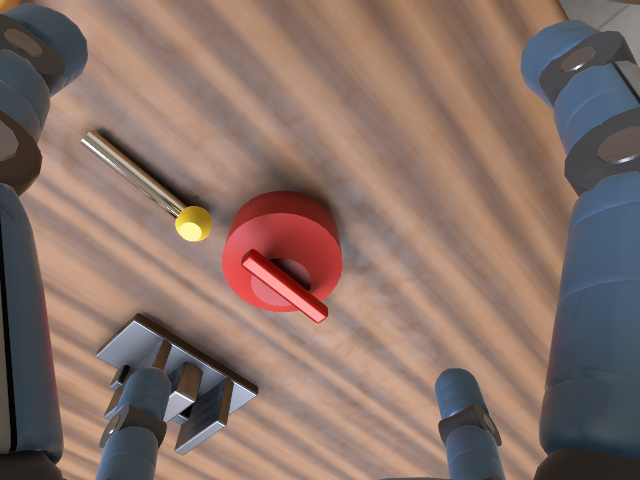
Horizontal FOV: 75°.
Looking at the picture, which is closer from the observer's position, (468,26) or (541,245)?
(468,26)

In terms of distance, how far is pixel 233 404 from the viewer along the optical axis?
20.66 inches

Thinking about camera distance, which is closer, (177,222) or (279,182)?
(177,222)

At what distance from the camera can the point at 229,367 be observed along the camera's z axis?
1.672ft

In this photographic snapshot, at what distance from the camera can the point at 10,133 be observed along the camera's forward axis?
7.7 cm

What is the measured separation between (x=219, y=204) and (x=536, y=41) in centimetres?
31.4

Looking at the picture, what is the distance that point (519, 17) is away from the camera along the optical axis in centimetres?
31.9

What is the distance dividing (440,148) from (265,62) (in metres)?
0.168

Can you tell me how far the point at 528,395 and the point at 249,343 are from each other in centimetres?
38.0

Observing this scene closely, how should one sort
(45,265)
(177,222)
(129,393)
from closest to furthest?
(129,393), (177,222), (45,265)

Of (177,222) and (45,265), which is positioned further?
(45,265)

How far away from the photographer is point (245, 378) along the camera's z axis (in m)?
0.521

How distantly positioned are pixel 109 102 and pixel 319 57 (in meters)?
0.176

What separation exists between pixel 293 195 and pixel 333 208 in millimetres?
43

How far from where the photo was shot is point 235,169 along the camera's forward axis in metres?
0.376

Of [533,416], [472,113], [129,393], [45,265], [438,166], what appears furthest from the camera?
[533,416]

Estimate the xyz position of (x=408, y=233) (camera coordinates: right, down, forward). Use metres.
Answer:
(0.089, -0.007, 0.417)

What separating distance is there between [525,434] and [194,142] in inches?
23.65

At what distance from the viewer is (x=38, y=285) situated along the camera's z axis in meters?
0.066

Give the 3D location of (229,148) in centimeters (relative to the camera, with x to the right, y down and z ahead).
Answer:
(-8.0, -8.1, 36.5)

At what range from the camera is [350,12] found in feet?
1.028

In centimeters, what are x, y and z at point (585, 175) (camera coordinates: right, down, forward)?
(5.0, -1.2, 7.8)

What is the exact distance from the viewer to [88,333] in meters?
0.473
